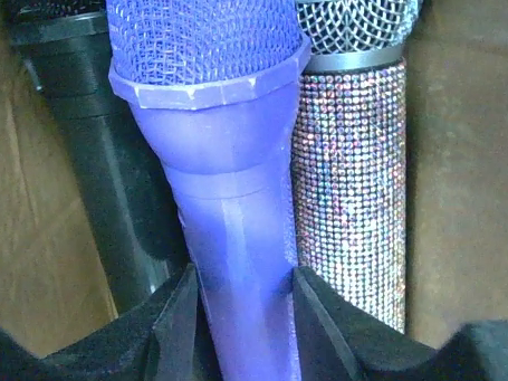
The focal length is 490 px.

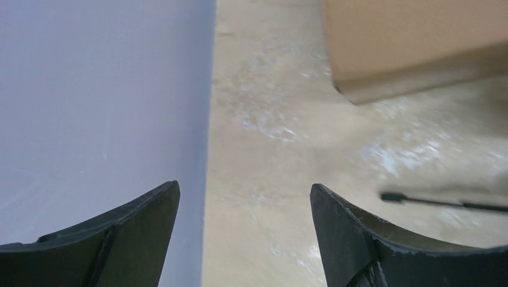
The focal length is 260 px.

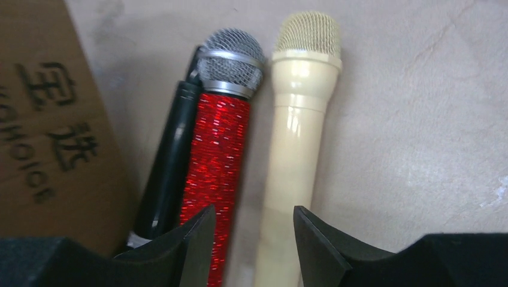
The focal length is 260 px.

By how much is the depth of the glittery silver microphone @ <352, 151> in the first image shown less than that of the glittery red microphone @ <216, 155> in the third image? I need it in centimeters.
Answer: 4.9 centimeters
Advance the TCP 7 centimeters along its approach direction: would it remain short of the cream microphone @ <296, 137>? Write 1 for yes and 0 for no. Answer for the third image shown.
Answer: 0
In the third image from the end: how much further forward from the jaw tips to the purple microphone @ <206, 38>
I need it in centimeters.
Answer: ~0.9 centimeters
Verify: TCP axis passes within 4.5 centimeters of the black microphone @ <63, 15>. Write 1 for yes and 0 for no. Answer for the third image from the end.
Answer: 0
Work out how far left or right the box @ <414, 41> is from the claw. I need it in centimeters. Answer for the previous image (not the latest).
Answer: Right by 9.2 centimeters
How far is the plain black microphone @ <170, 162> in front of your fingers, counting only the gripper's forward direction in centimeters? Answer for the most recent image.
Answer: ~6.1 centimeters
